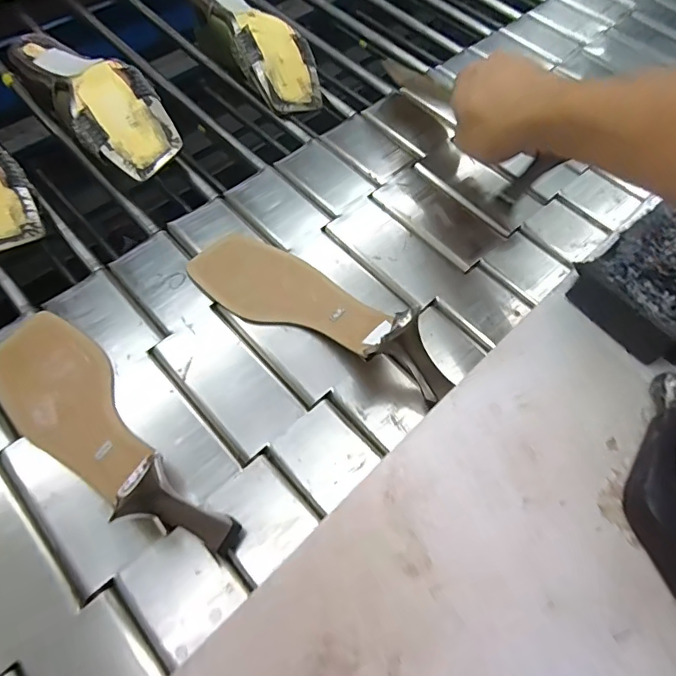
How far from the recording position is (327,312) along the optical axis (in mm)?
405

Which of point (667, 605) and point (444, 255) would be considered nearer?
point (667, 605)

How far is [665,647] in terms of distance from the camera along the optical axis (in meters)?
0.267

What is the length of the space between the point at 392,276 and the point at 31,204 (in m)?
0.328

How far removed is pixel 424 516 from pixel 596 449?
0.125 meters

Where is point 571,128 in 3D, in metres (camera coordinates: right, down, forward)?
(0.154, -0.139, 0.322)

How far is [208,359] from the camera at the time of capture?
0.391m

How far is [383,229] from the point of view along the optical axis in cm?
46.7

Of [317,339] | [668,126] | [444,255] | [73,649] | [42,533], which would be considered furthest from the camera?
[444,255]

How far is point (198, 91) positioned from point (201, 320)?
53.2 centimetres

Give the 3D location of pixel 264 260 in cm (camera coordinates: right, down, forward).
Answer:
(-6.4, -6.8, 42.9)

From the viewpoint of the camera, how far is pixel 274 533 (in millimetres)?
334

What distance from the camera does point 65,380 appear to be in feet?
1.224

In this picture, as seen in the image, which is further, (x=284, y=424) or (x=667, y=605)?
(x=284, y=424)

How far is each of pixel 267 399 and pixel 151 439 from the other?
8.9 centimetres

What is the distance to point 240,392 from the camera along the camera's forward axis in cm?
38.1

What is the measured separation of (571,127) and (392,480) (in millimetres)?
258

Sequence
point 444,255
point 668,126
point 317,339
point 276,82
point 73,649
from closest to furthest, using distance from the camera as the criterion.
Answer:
point 668,126
point 73,649
point 317,339
point 444,255
point 276,82

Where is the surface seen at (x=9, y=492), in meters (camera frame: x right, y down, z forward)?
(-0.228, 0.108, 0.338)

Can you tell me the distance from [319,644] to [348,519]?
0.064 metres

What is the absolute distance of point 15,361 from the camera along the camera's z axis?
14.89 inches

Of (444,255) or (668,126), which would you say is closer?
(668,126)

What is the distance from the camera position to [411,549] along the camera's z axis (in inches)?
11.05
